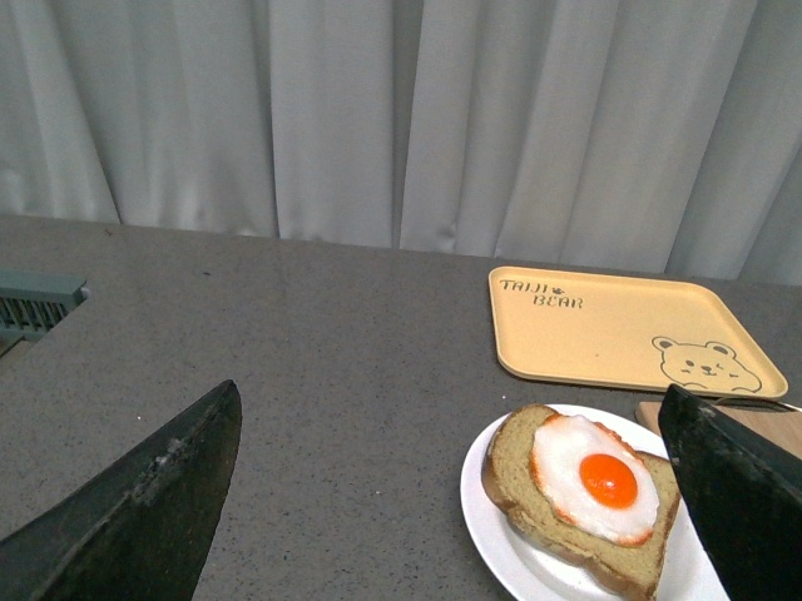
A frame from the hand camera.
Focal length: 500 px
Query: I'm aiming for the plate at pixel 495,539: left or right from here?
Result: Right.
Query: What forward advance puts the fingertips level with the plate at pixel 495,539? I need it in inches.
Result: 5.5 inches.
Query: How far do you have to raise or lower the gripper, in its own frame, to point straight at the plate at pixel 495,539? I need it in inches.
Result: 9.7 inches down.
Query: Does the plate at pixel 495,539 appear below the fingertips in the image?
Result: Yes.
